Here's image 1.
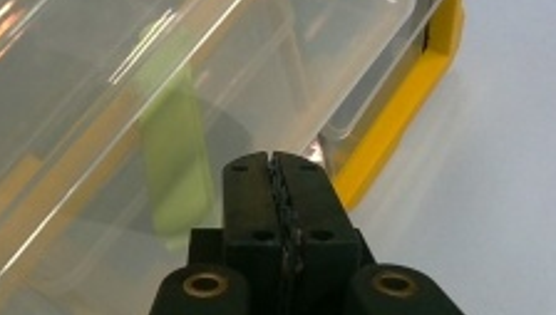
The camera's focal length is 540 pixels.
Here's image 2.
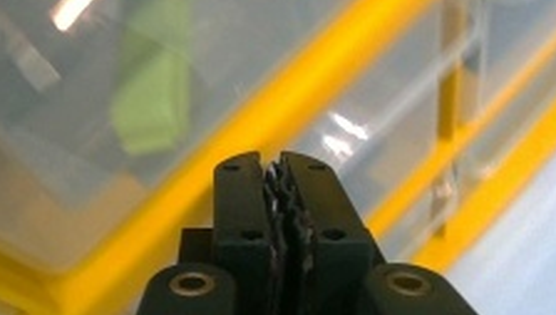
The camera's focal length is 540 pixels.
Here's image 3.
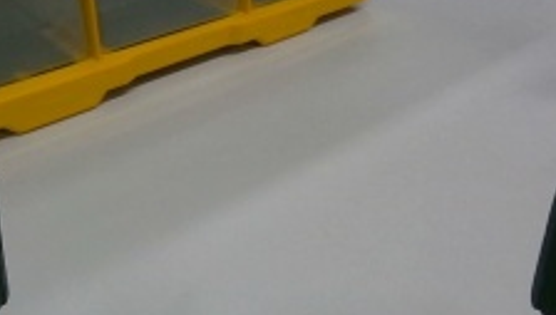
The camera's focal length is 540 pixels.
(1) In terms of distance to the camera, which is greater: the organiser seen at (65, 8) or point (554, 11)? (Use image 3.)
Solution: Point (554, 11).
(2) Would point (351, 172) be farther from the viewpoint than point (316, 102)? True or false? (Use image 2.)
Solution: True.
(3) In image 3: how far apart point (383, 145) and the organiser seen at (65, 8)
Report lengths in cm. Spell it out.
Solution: Nineteen centimetres.
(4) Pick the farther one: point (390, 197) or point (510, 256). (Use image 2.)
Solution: Point (510, 256).
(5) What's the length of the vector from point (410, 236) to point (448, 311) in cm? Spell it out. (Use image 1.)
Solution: Twenty-seven centimetres.
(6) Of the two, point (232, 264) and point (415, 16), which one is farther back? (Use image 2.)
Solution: Point (415, 16).
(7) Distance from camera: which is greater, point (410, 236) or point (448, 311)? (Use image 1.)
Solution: Point (410, 236).
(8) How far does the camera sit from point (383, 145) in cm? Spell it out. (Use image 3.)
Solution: Thirty-one centimetres.
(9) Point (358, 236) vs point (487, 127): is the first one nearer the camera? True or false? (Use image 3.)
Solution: True.
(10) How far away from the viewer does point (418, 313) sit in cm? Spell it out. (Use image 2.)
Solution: Seven centimetres.
